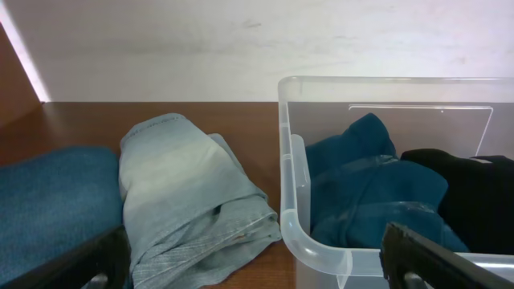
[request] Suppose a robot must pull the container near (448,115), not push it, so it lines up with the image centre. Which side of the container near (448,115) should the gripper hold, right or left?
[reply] left
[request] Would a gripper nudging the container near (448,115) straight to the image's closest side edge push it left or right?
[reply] right
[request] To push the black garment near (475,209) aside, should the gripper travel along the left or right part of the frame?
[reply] right
